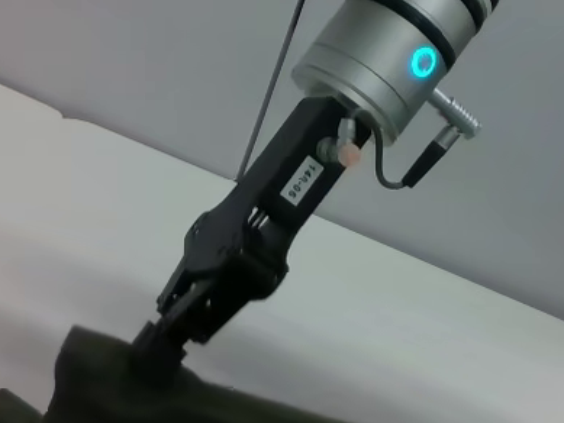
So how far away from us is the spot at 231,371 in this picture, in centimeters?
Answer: 52.3 cm, roughly.
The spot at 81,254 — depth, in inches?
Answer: Approximately 23.5 in.
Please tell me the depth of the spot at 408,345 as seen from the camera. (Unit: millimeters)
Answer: The spot at 408,345 sits about 640 mm away.
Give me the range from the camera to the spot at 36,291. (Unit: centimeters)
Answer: It's about 53.3 cm away.
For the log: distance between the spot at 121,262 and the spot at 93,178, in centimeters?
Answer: Somewhere around 14.5 cm.
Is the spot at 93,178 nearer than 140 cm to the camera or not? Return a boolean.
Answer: True
